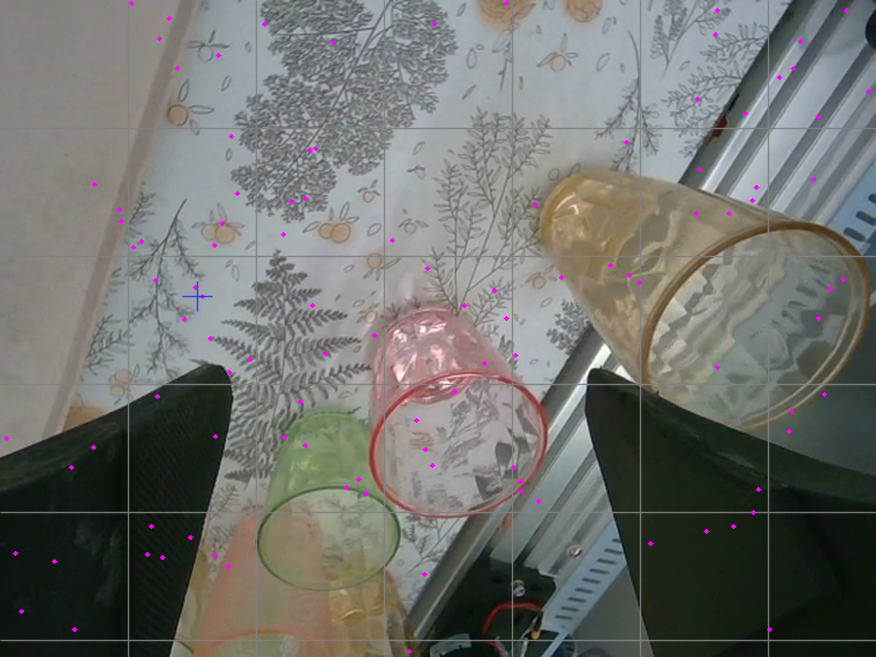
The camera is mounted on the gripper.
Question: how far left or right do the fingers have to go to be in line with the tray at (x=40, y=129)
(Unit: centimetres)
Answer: left 17.0 centimetres

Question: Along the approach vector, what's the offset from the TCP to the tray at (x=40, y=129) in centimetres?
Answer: approx. 14.7 centimetres

